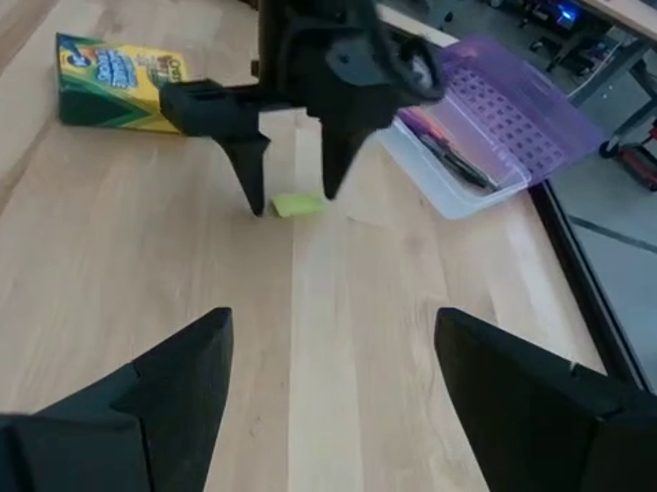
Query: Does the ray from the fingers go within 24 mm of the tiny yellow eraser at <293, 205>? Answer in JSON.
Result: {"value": false}
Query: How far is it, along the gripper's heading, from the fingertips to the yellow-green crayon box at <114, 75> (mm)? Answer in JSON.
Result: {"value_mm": 255}
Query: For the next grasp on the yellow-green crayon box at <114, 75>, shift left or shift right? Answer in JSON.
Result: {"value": "left"}
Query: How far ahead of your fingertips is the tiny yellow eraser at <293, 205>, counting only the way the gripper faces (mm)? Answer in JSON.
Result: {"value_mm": 253}
